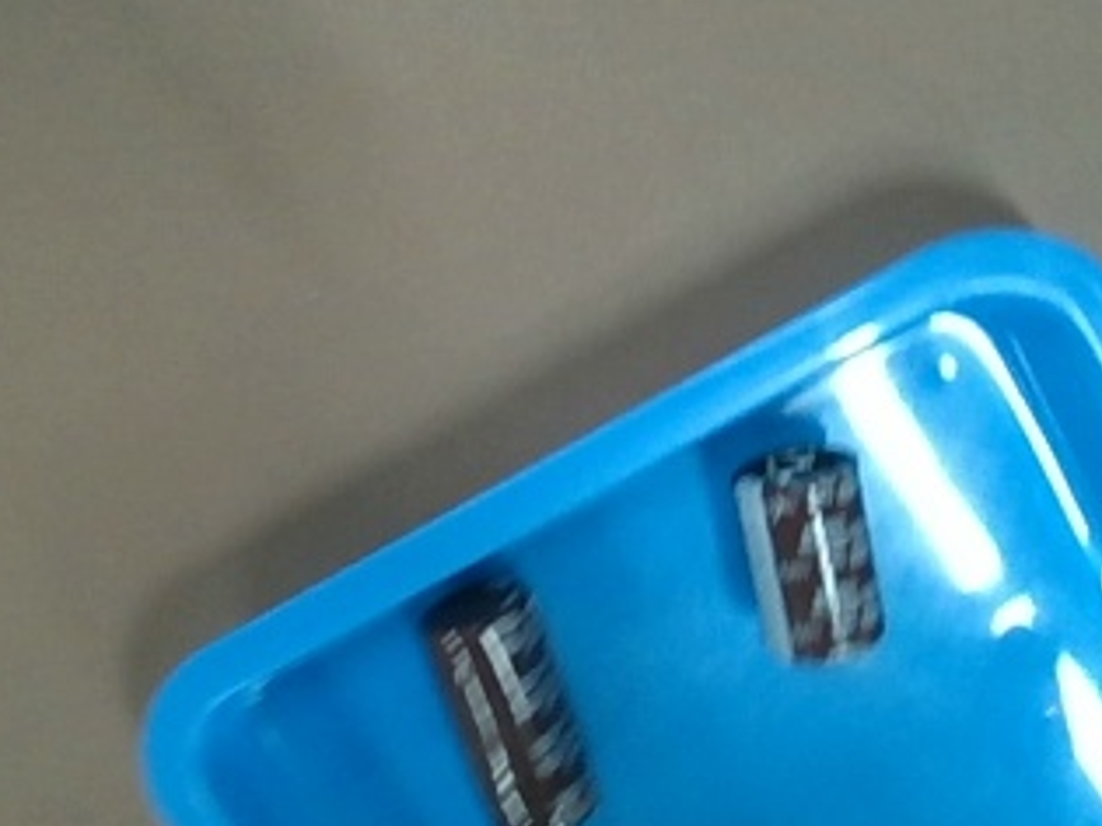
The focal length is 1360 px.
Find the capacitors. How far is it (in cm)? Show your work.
Pixel: (512, 712)
Edge pixels: (461, 729), (564, 693)
Size in pixels = sqrt((564 - 461)^2 + (729 - 693)^2) = 109 px
Real size: about 2.7 cm
Depth = focal length * real size / size in pixels = 1360 * 2.7 / 109 = 33.7 cm
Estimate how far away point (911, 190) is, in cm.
32.7
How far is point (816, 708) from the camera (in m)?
0.36
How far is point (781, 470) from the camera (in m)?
0.33
